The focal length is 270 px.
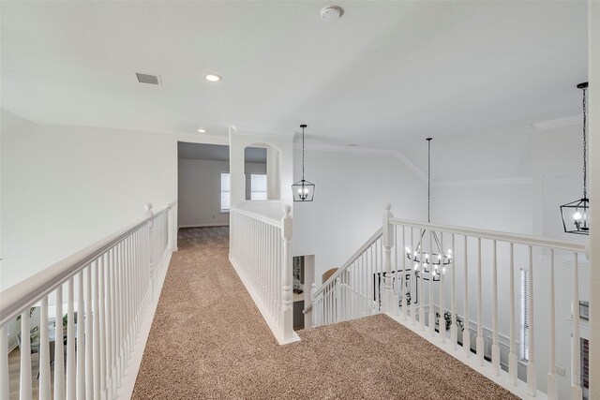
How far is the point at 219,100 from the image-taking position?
11.4ft

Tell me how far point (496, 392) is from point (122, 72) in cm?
397

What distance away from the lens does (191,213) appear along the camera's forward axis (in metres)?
9.05

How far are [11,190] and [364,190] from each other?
23.4ft

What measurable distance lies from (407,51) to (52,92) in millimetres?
3936

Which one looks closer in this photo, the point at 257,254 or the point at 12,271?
the point at 257,254

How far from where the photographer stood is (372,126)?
4.92m

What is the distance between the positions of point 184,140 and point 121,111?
5.11ft

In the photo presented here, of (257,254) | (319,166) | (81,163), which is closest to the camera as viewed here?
(257,254)

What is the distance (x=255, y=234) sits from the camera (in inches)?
120

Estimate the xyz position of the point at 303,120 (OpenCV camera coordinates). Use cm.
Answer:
(5, -131, 445)

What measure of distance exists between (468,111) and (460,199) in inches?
160

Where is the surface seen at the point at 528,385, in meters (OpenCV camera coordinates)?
(1.37, 1.11, 1.62)

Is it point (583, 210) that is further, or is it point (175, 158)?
point (175, 158)

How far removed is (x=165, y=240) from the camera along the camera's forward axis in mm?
4559

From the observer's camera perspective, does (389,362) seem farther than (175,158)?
No

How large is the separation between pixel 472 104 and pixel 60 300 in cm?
448

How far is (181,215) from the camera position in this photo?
8.89 meters

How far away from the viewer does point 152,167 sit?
17.1 ft

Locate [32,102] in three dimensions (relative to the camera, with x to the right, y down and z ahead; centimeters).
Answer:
(-349, -127, 352)

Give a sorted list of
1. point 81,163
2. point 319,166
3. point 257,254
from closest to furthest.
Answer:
point 257,254 < point 81,163 < point 319,166

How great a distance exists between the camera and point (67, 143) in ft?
15.4

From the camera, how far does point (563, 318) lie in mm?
4422
